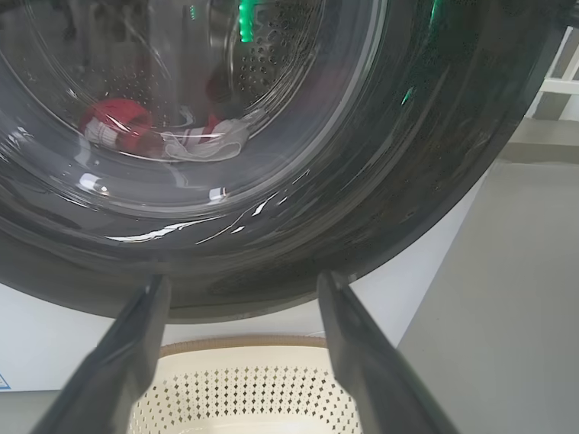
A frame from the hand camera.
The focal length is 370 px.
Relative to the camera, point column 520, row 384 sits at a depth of 620 mm.
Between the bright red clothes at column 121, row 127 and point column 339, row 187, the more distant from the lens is the bright red clothes at column 121, row 127.
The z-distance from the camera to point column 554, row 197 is 1199 mm.
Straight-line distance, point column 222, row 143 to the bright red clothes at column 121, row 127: 106 mm.
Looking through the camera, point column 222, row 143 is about 377 mm away.
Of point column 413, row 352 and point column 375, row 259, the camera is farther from point column 413, row 352.
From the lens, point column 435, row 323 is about 705 mm away.
